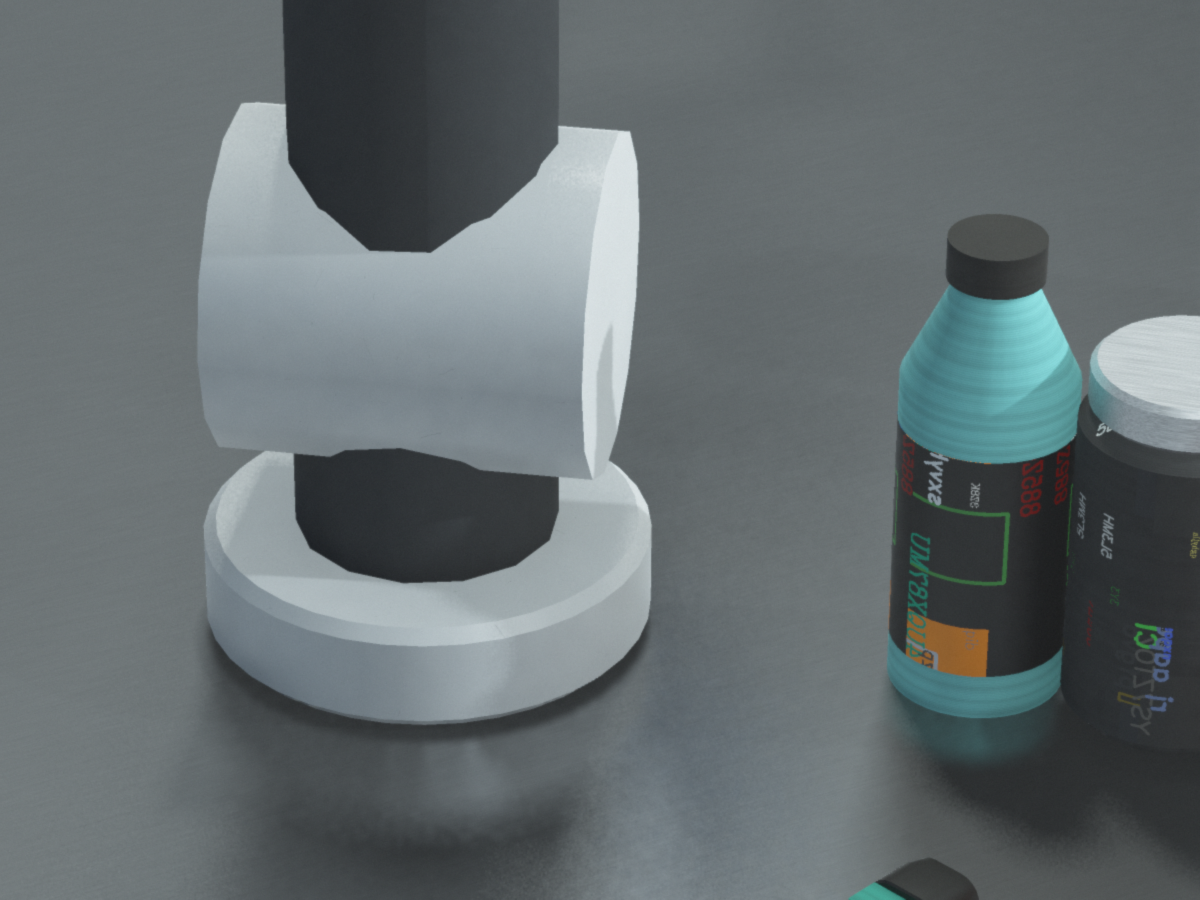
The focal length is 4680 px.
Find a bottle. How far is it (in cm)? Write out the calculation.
Pixel: (984, 482)
Endpoints: (973, 717), (999, 214)
Apparent size = sqrt((999 - 973)^2 + (717 - 214)^2) = 504 px
Physical size ≈ 15.8 cm
Distance from the camera = focal length * physical size / apparent size = 4680 * 15.8 / 504 = 146.7 cm
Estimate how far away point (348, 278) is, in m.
1.377
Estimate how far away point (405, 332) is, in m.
1.377
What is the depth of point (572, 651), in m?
1.430
